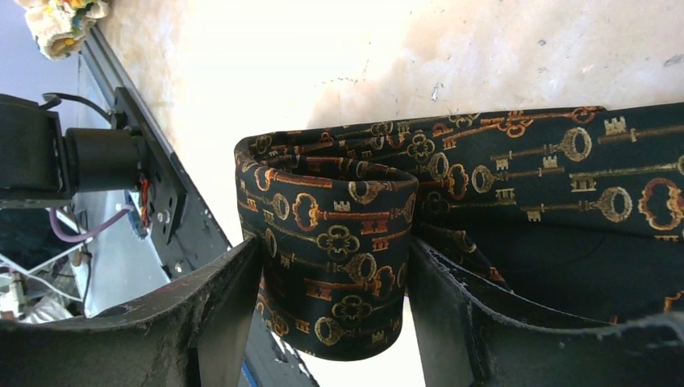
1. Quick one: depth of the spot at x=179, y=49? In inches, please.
Approximately 11.7 inches.
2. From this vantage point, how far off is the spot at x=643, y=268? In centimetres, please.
About 9.7 centimetres from the camera.
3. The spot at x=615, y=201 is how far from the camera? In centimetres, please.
The spot at x=615, y=201 sits about 9.8 centimetres away.
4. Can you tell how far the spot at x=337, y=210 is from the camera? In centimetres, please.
Looks like 10.4 centimetres.
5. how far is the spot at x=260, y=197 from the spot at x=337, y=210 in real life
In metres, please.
I'd say 0.029 metres.
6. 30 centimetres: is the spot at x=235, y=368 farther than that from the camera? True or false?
False
